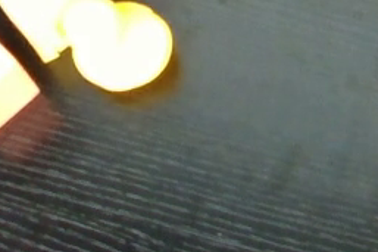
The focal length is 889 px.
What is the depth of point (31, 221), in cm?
43.1
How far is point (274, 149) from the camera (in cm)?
44.2
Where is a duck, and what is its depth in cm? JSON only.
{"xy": [118, 42], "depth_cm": 43.8}
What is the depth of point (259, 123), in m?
0.448
